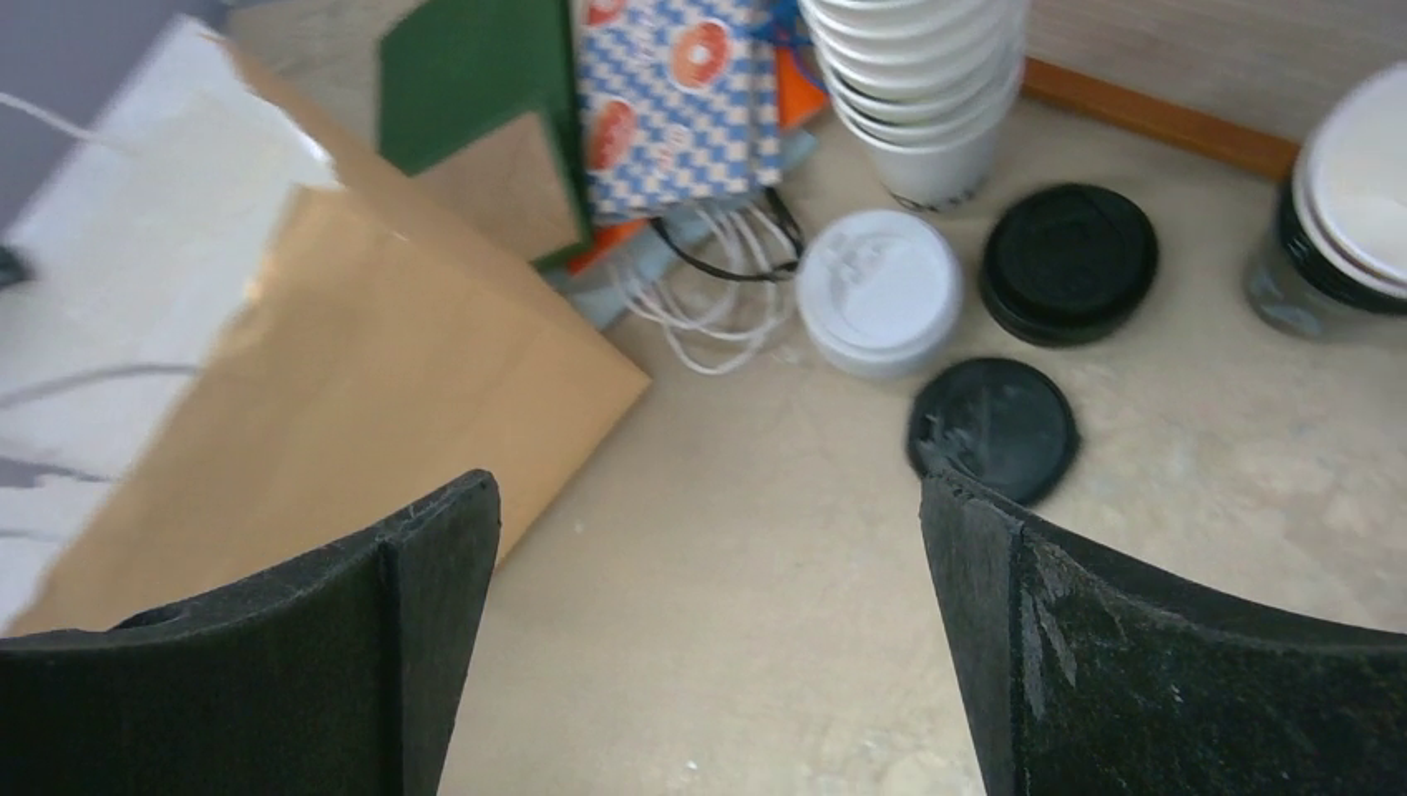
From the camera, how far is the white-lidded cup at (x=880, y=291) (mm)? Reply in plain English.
Along the camera's viewing axis, the white-lidded cup at (x=880, y=291) is 396 mm out.
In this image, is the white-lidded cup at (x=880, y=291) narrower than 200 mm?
yes
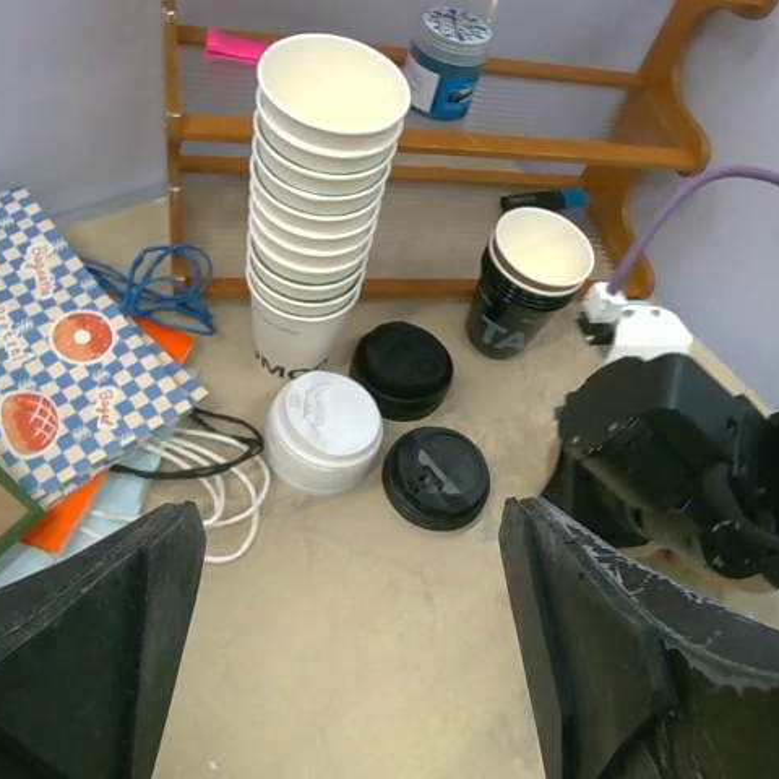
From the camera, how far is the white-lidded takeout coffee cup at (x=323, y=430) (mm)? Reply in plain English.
Along the camera's viewing axis, the white-lidded takeout coffee cup at (x=323, y=430) is 537 mm out.
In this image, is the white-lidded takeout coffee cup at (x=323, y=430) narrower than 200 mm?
yes
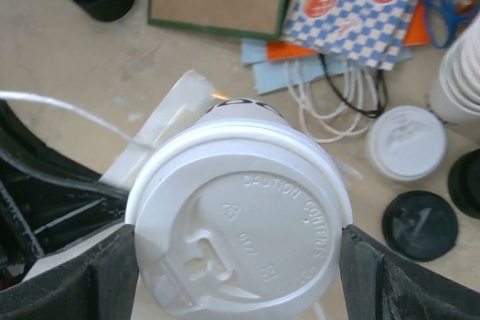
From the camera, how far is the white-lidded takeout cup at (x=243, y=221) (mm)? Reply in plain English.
Along the camera's viewing axis, the white-lidded takeout cup at (x=243, y=221) is 144 mm out.
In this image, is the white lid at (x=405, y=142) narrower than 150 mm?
yes
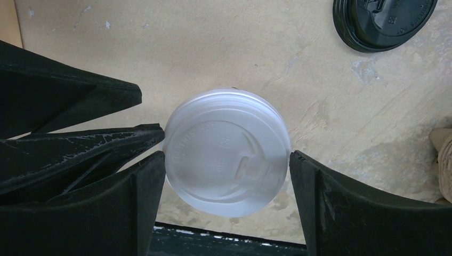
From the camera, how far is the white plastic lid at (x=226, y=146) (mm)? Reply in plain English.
Along the camera's viewing axis, the white plastic lid at (x=226, y=146) is 144 mm out.
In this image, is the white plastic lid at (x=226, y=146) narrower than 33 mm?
no
